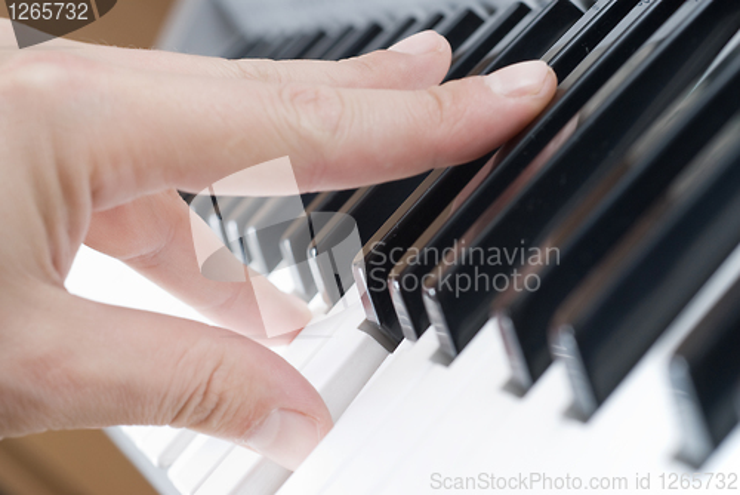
How far do you reckon pixel 51,144 is from the white piano key near 344,368?
Answer:
7.3 cm
Estimate depth: the black piano key near 403,239.
Answer:
20.5 cm
What's the z-distance of the white piano key near 344,368 from the camera?
Answer:
21.1 cm
distance from camera to pixel 51,144?
Answer:
19.0 cm
how far is it the black piano key near 403,239 to pixel 113,172
Answer:
5.8 cm
